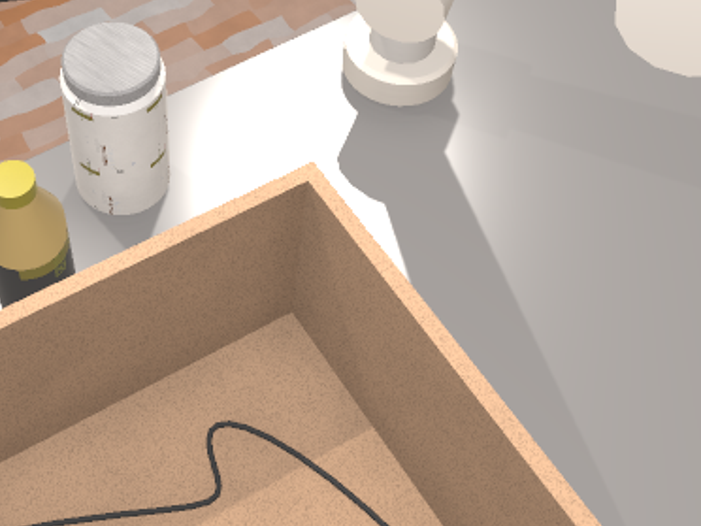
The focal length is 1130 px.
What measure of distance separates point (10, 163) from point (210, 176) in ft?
0.757

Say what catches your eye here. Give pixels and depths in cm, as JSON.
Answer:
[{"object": "jar", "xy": [117, 117], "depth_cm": 77.3}, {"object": "bottle", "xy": [23, 234], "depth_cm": 71.6}]

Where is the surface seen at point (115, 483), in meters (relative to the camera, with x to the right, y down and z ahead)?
(-0.159, 0.150, 0.764)

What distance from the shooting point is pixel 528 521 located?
2.156 feet

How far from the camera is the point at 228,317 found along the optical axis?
0.794m

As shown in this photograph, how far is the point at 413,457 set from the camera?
30.15 inches

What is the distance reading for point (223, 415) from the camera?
0.799m

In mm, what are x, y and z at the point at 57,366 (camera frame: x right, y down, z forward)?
(-185, 66, 704)

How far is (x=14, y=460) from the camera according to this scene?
30.05 inches

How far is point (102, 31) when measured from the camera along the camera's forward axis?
0.784 m

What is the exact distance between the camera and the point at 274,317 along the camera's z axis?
0.838 m

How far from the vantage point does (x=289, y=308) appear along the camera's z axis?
0.840 m
